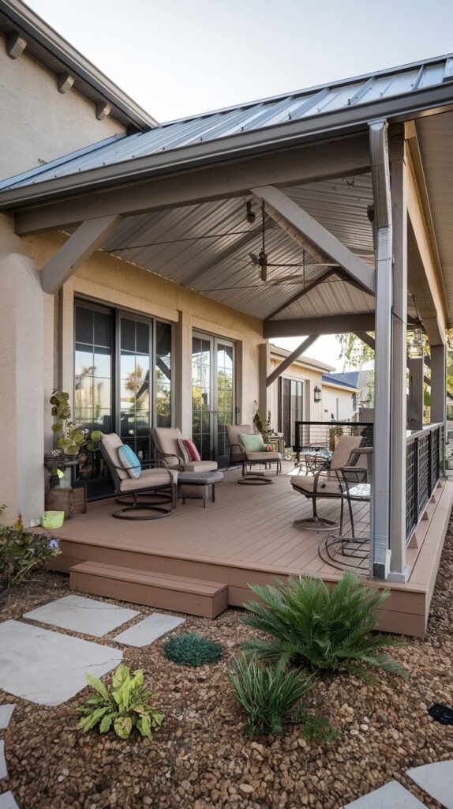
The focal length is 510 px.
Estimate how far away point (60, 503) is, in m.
4.836
